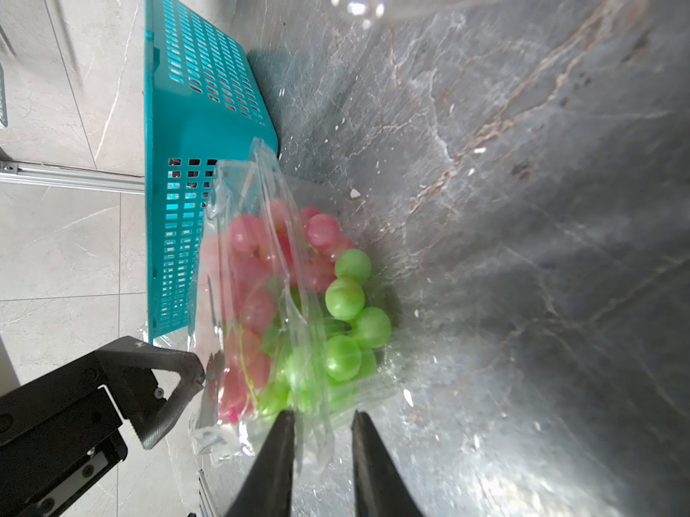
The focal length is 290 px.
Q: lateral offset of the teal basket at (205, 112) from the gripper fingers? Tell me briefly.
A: Should be 3.5 in left.
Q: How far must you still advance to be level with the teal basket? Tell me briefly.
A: Roughly 6.6 in ahead of the tips.
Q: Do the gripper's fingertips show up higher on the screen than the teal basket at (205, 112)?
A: No.
